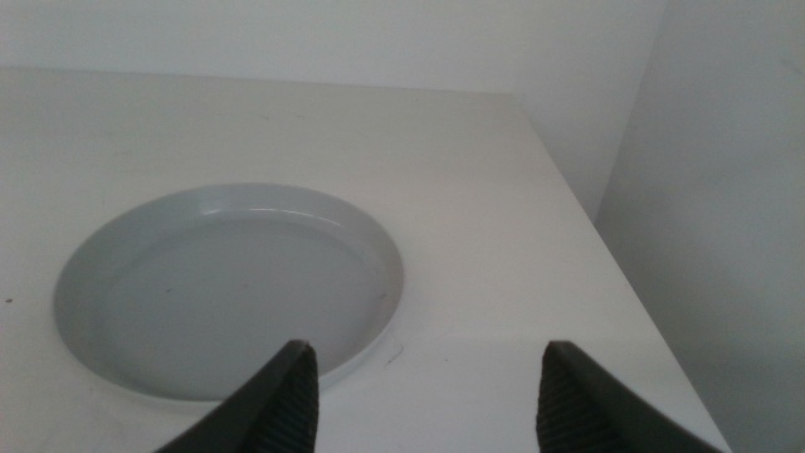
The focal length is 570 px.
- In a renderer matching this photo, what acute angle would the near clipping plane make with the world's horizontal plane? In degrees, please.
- 56 degrees
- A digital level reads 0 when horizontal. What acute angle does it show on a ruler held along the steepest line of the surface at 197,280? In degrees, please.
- 1 degree
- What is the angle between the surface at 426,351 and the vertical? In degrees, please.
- 90 degrees
